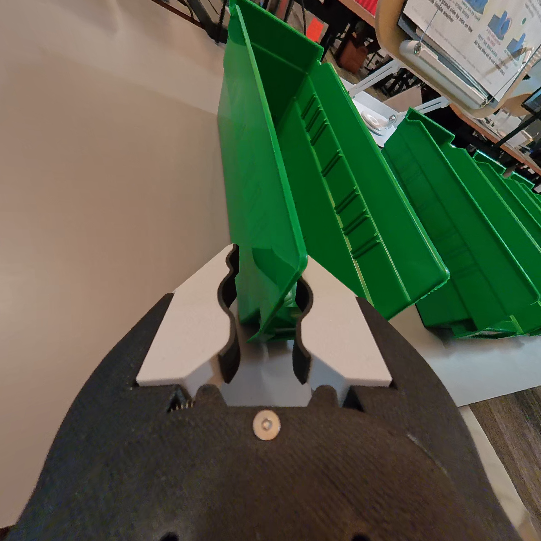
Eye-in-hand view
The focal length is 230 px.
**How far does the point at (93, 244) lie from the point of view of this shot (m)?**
0.153 metres from the camera.

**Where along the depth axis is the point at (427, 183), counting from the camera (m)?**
I'd say 0.276 metres.

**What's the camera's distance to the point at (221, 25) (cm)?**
Depth: 35.8 centimetres.

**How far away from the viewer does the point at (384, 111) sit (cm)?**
Close to 64.3 centimetres.

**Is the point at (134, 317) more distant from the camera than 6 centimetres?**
Yes

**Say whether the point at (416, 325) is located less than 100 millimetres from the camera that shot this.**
No

